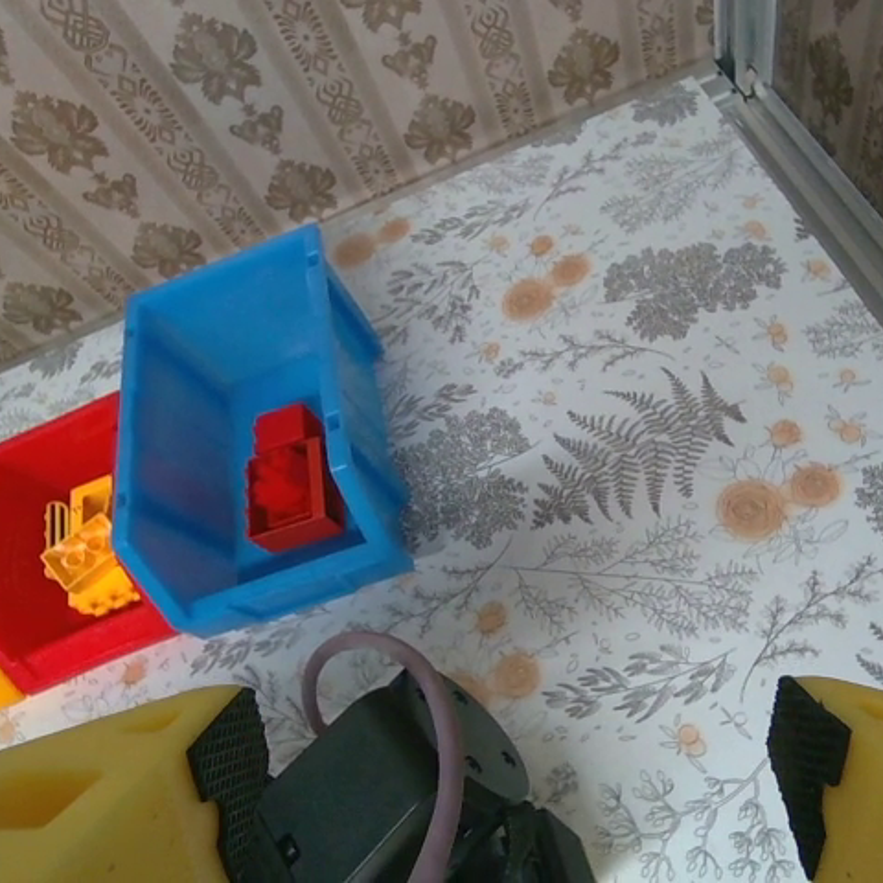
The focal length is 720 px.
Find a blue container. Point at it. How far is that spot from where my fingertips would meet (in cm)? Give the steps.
Where the fingertips would meet: pixel (516, 714), depth: about 9.3 cm
Blue container: pixel (258, 332), depth: about 56.2 cm
Ahead = object depth - fingertip depth = 56.2 - 9.3 = 46.9 cm
Right of the fingertips: about -19.7 cm
Down from the fingertips: about -12.1 cm
Distance = sqrt(ahead^2 + right^2 + down^2) = sqrt(46.9^2 + (-19.7)^2 + (-12.1)^2) = 52.3 cm
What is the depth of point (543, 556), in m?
0.465
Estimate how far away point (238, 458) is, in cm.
56.4
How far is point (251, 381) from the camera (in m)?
0.597
